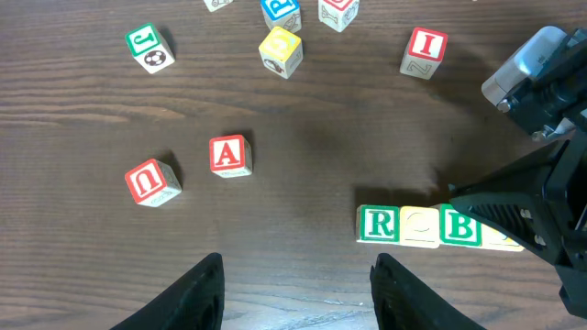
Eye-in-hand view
left-right and up-down from the gripper axis to the yellow cube at column 281, row 50 - left: 0.01 meters, up: 0.05 meters
forward gap from the jaw tips along the gripper's axis to the yellow cube at column 281, row 50 - 0.22 meters
